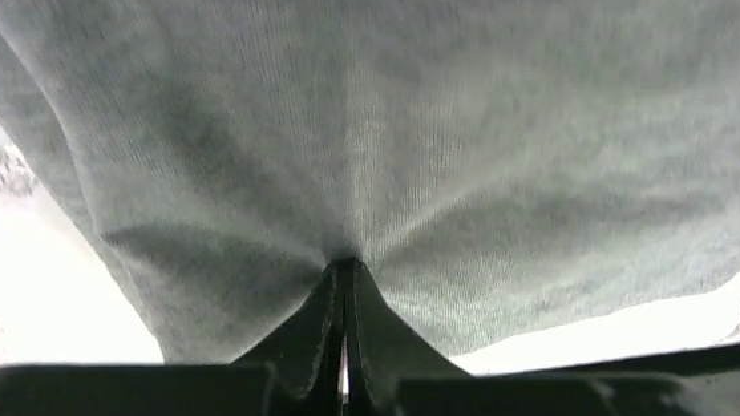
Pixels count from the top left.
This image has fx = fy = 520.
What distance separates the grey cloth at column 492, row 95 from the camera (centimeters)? 11.2 centimetres
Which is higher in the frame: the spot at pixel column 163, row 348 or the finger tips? The finger tips
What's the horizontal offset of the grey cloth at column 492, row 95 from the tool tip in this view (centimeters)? Right 3.2 centimetres
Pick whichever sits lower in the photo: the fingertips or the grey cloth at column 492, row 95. The fingertips
